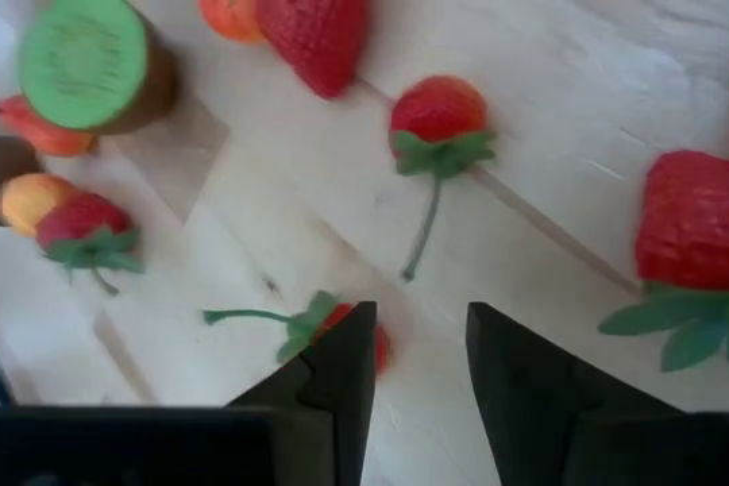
gap between jaw tips and the stalked red fruit @ (438, 115)?
50 millimeters.

which closer to fingertip, the strawberry @ (725, 222) or the green stalk @ (307, 324)
The green stalk.

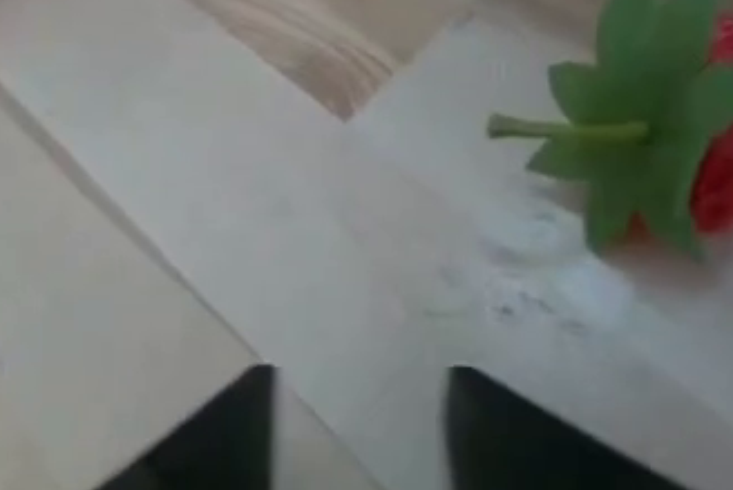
gap between jaw tips and the strawberry @ (698, 121)?
58 millimeters.

